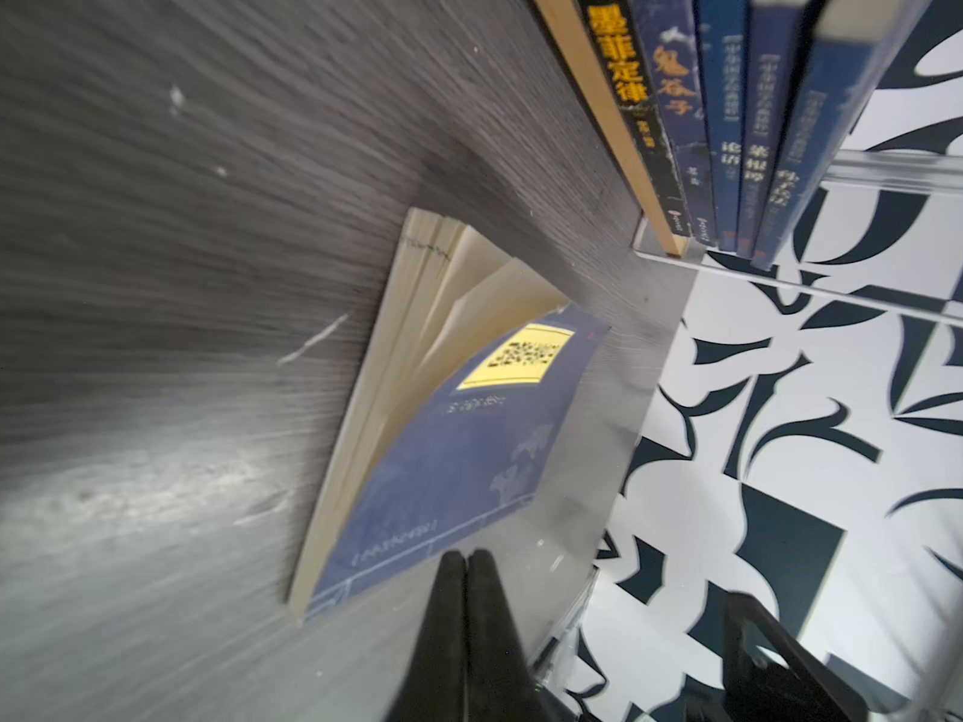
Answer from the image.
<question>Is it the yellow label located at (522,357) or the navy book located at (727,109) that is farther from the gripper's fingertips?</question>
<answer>navy book</answer>
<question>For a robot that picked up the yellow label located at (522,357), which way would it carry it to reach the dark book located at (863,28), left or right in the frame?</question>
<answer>right</answer>
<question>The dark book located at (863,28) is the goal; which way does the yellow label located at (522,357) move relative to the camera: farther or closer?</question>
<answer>closer</answer>
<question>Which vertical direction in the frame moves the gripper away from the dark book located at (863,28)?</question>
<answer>down</answer>
